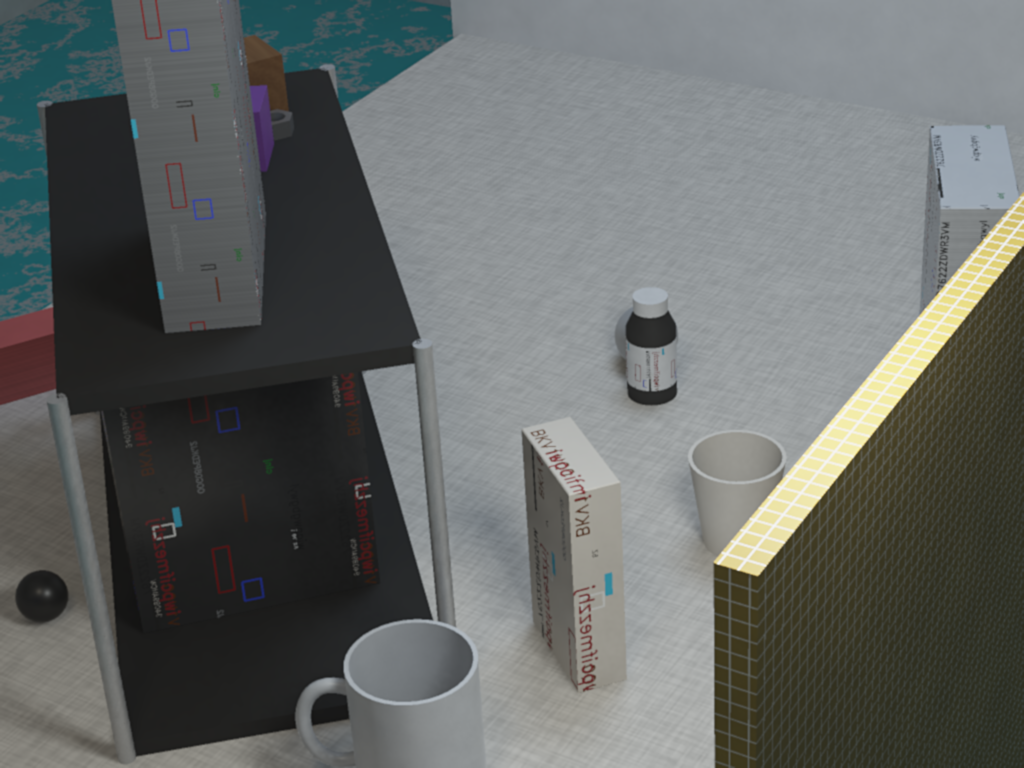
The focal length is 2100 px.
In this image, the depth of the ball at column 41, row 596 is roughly 1.57 metres.
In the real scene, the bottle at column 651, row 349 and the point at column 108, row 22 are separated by 3.40 metres, point to point.
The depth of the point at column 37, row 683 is 1.53 metres.
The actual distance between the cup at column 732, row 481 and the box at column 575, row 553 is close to 0.25 metres.
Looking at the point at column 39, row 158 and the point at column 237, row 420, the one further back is the point at column 39, row 158.
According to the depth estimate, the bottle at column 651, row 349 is 1.78 metres from the camera.
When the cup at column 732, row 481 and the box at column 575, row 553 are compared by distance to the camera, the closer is the box.
